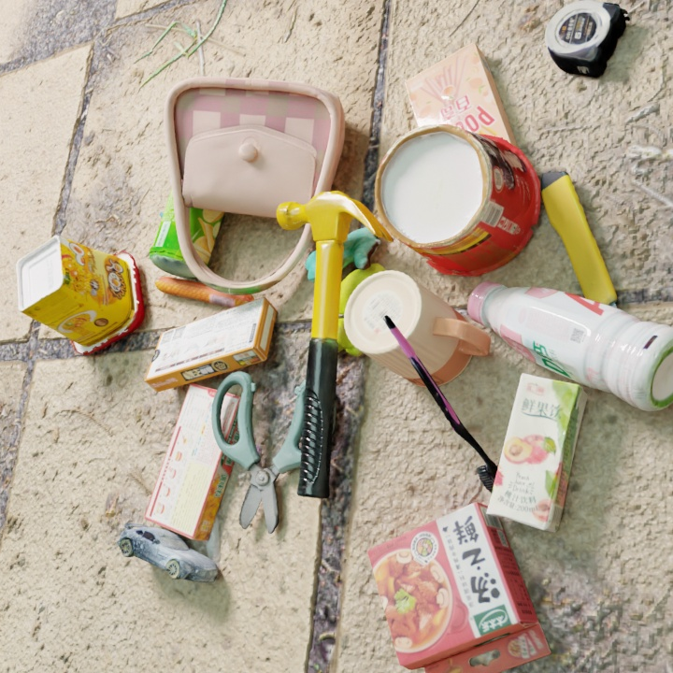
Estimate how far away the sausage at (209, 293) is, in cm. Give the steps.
Edge pixels: (156, 281), (249, 301)
True size ≈ 11.2 cm
Apparent size = √((249 − 156)² + (301 − 281)²) = 95 px
Focal length ≈ 860 px
Distance from the camera = focal length × true size ÷ apparent size = 860 × 11.2 ÷ 95 = 101.4 cm
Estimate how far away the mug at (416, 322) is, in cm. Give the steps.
Edge pixels: (353, 289), (463, 370)
True size ≈ 12.3 cm
Apparent size = √((463 − 353)² + (370 − 289)²) = 137 px
Distance from the camera = focal length × true size ÷ apparent size = 860 × 12.3 ÷ 137 = 77.2 cm
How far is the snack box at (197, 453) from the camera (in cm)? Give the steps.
Edge pixels: (231, 394), (183, 536)
True size ≈ 16.1 cm
Apparent size = √((231 − 183)² + (536 − 394)²) = 150 px
Distance from the camera = focal length × true size ÷ apparent size = 860 × 16.1 ÷ 150 = 92.3 cm
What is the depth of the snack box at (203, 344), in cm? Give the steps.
Edge pixels: (148, 369), (274, 325)
True size ≈ 14.8 cm
Apparent size = √((274 − 148)² + (369 − 325)²) = 133 px
Distance from the camera = focal length × true size ÷ apparent size = 860 × 14.8 ÷ 133 = 95.7 cm
